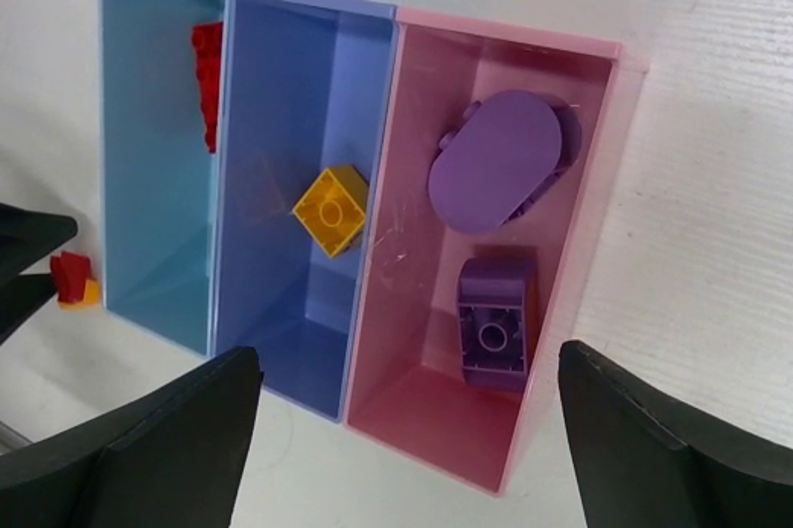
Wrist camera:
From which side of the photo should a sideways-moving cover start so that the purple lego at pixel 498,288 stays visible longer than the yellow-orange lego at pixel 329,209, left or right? Left.
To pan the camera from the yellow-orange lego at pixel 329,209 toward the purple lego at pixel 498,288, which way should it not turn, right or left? Left.
